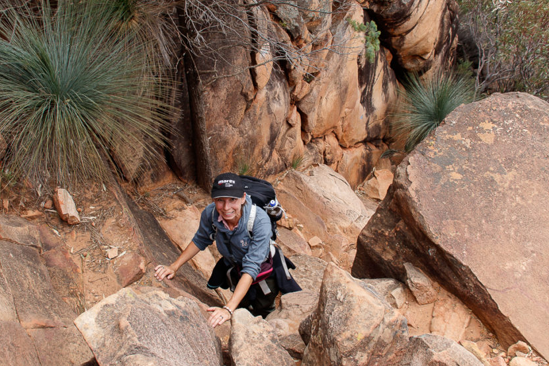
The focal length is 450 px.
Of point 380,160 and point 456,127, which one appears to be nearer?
point 456,127

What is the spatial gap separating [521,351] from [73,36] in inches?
185

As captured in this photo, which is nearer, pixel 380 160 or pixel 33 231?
pixel 33 231

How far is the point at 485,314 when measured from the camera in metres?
3.39

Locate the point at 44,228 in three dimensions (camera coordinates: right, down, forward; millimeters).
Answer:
(-1933, 378, 3748)

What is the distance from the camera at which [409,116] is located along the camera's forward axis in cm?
984

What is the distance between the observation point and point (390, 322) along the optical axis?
2390mm

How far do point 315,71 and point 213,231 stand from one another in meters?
4.85

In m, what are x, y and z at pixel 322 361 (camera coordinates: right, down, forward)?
(0.25, 0.94, 2.42)

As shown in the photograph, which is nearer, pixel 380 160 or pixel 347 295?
pixel 347 295

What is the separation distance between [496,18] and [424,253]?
30.1 ft

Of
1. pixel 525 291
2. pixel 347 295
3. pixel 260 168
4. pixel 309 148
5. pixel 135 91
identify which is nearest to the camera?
pixel 347 295

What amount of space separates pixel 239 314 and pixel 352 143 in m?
7.27

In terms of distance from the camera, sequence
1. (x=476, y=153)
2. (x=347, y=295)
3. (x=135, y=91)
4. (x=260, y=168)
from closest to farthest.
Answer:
(x=347, y=295) → (x=476, y=153) → (x=135, y=91) → (x=260, y=168)

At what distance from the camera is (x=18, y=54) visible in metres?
4.00

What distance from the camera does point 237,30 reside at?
552 centimetres

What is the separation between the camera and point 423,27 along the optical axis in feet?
30.6

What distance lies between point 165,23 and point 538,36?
8096mm

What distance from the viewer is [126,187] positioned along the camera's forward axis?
5.05 m

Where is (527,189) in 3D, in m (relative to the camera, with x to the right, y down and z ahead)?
(2.01, 0.05, 3.69)

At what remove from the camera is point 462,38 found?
11670mm

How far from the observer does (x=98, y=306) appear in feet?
6.74

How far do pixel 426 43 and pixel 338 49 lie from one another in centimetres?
285
